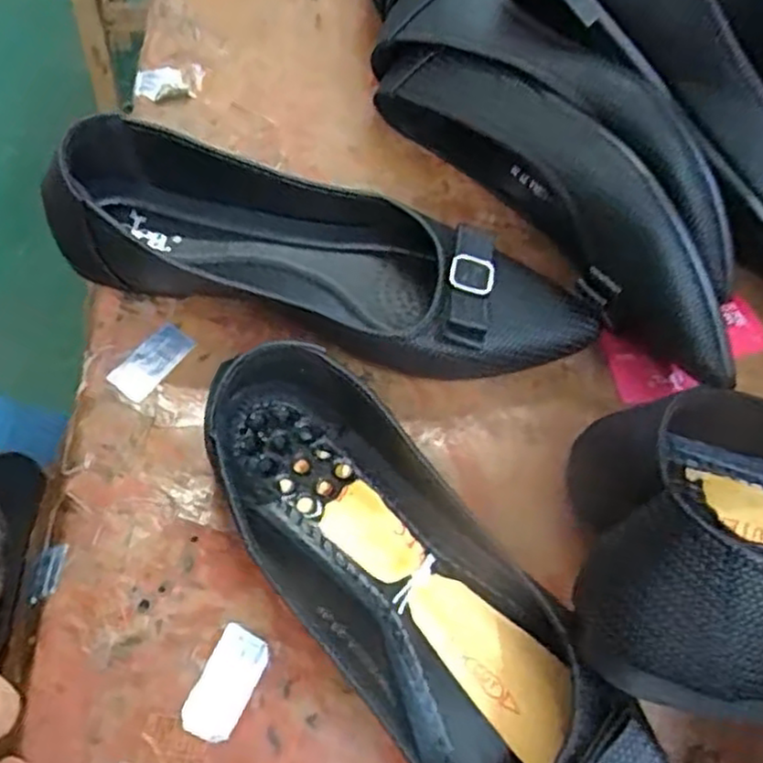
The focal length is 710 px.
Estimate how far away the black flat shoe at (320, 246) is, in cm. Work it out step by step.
Edge pixels: (45, 173), (585, 347)
Real size parallel to the image plane ≈ 26.7 cm
Apparent size = √((585 - 45)² + (347 - 173)²) = 567 px
Depth = focal length · real size / apparent size = 710 · 26.7 / 567 = 33.4 cm
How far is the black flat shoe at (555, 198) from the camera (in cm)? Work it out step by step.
Edge pixels: (393, 61), (734, 376)
Real size parallel to the image plane ≈ 23.6 cm
Apparent size = √((734 - 393)² + (376 - 61)²) = 464 px
Depth = focal length · real size / apparent size = 710 · 23.6 / 464 = 36.1 cm
